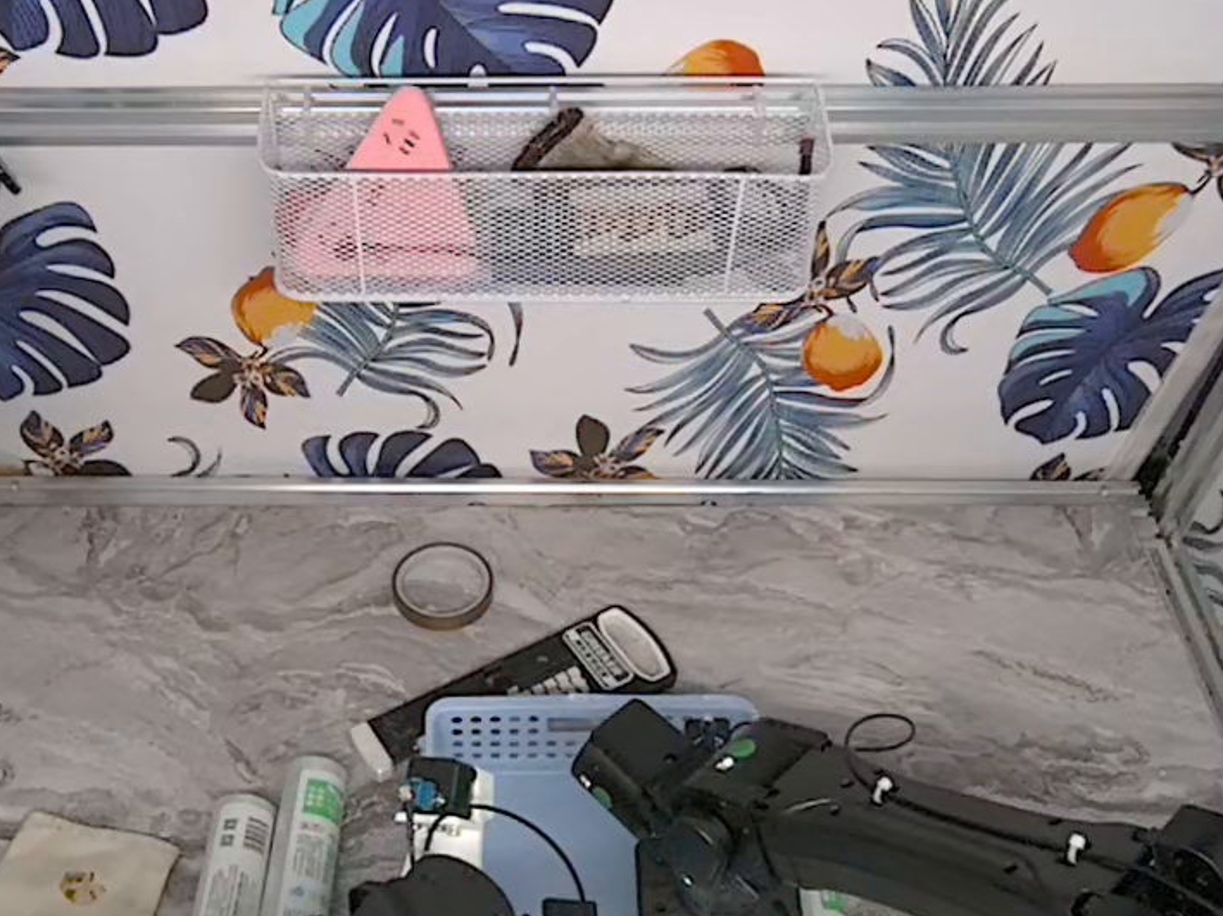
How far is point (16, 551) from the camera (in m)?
1.195
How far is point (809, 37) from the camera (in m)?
0.940
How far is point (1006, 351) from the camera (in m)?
1.173
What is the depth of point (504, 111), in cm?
92.8
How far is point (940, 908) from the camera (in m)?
0.578
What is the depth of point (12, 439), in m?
1.238
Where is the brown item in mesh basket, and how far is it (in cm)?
(568, 140), 91.6 cm
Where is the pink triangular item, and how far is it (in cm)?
(399, 216), 88.6 cm
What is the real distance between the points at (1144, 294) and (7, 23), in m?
0.948
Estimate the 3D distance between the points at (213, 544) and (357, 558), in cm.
13.7
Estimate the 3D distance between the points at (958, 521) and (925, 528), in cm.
3.3
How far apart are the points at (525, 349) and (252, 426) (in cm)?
27.8
